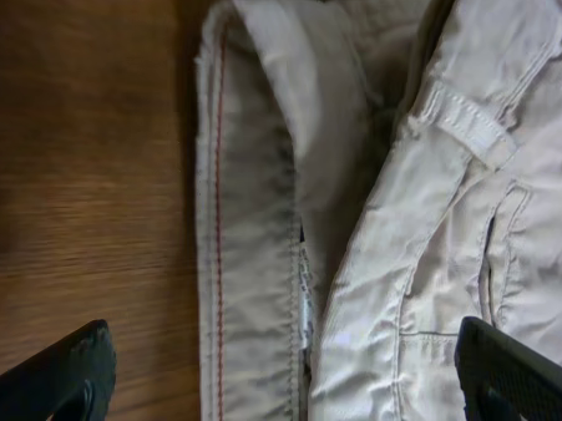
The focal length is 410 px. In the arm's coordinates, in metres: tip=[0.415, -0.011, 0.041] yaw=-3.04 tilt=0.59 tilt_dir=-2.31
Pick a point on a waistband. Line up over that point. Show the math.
Waistband: pixel (263, 223)
Going straight down, the gripper lands at: (214, 279)
Gap right in the image ≈ 0.018 m
Gap up in the image ≈ 0.019 m
Image right, in the arm's axes = (cos(yaw), sin(yaw)) = (cos(-3.04), sin(-3.04)) = (-0.995, -0.101)
Image up, in the arm's axes = (-sin(yaw), cos(yaw)) = (0.101, -0.995)
Move = gap right * image right + gap up * image up = 0.018 * (-0.995, -0.101) + 0.019 * (0.101, -0.995) = (-0.016, -0.021) m
Target = tip + move = (0.415, -0.011) + (-0.016, -0.021) = (0.399, -0.032) m
Distance to move = sqrt((-0.016)^2 + (-0.021)^2) = 0.026 m
Lined up to begin with (within 0.02 m)? 0.026 >= 0.02, so no
